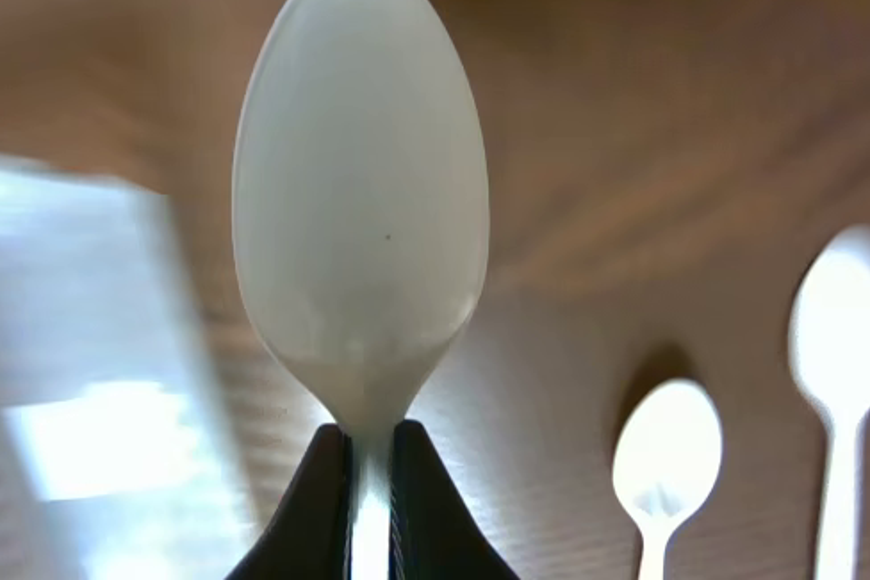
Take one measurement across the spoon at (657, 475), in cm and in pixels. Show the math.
Physical span ≈ 4.1 cm
Edges: (616, 455), (705, 499)
Apparent span = √((705 − 616)² + (499 − 455)²) = 99 px
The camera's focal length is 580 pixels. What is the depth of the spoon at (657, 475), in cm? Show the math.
Depth = focal length × physical span ÷ apparent span = 580 × 4.1 ÷ 99 = 24.0 cm
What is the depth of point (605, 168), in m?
0.225
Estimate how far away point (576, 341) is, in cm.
23.5
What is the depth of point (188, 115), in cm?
24.3
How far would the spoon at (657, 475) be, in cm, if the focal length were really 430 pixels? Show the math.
Depth = focal length × physical span ÷ apparent span = 430 × 4.1 ÷ 99 = 17.8 cm
